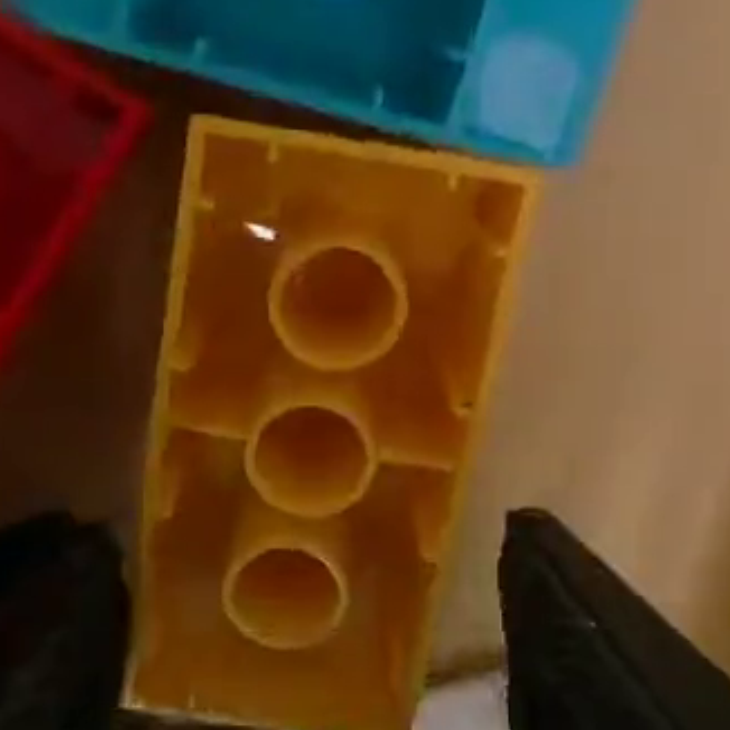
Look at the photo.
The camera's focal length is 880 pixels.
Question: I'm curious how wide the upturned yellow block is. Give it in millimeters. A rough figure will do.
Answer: Maybe 32 millimetres.

